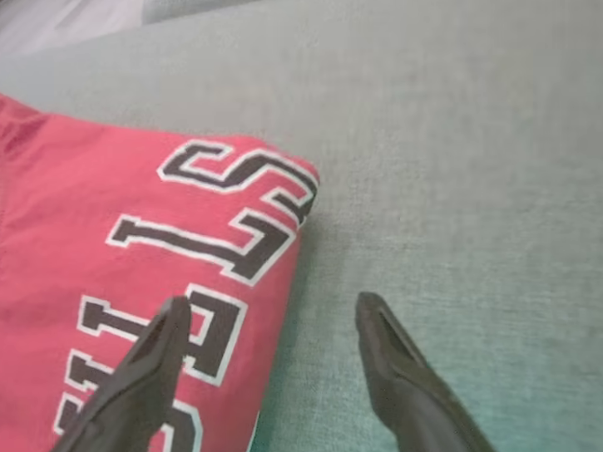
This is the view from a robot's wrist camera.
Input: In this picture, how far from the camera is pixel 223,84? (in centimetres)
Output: approx. 26.9 centimetres
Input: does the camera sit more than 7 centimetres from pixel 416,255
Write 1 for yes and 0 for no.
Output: 1
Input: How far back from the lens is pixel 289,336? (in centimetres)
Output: approx. 15.0 centimetres
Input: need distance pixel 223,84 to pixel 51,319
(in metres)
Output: approx. 0.184 metres
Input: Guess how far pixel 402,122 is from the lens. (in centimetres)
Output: approx. 20.6 centimetres
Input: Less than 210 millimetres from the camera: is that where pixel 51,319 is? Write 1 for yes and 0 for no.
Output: 1
